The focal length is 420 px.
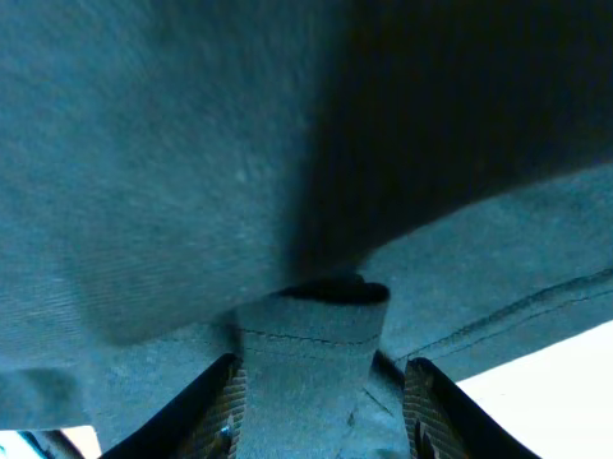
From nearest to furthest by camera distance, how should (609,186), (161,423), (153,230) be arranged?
(161,423) → (609,186) → (153,230)

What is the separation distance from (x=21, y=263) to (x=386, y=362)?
122 mm

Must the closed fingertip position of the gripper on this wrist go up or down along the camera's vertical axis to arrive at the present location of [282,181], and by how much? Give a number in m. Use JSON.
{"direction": "up", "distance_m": 0.046}

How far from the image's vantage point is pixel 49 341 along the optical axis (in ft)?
0.48

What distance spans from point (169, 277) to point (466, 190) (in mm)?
87

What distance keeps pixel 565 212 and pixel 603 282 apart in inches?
1.08

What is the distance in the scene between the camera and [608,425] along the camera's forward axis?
0.14m

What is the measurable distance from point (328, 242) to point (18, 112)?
0.08 m

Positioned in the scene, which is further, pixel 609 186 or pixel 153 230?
pixel 153 230

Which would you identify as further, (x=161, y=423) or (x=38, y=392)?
(x=38, y=392)

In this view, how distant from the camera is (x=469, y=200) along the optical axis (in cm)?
10.4

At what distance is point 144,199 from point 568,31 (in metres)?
0.10

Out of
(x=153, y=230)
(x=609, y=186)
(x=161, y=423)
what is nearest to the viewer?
(x=161, y=423)

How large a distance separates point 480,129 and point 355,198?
0.111ft

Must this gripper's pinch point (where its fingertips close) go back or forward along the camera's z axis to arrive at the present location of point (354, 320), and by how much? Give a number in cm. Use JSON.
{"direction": "forward", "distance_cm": 3.2}

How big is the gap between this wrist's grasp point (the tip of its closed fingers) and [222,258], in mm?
45

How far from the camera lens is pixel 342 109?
0.306ft

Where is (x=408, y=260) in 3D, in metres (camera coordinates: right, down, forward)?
(0.030, 0.009, 0.120)

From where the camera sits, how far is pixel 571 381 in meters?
0.14

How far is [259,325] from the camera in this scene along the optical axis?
0.13 meters

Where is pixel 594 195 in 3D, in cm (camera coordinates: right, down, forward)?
(7.0, -0.8, 9.7)

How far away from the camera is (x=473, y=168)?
98 mm

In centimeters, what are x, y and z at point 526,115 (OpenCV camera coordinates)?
(4.9, -2.5, 8.9)

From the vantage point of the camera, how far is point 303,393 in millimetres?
148

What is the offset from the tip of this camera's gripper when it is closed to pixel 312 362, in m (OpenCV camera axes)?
(-0.002, 0.011, 0.044)

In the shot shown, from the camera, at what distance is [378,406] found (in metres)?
0.16

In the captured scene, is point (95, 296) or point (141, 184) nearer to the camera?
point (141, 184)
